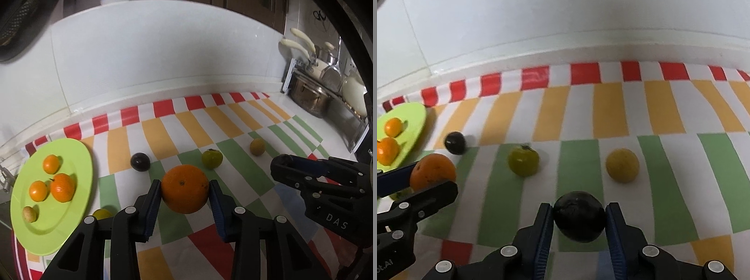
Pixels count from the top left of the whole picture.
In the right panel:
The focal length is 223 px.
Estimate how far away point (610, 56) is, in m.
0.31
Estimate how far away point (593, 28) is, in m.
0.29
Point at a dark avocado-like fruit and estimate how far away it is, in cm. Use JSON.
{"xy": [579, 221], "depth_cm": 11.0}
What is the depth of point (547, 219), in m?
0.10
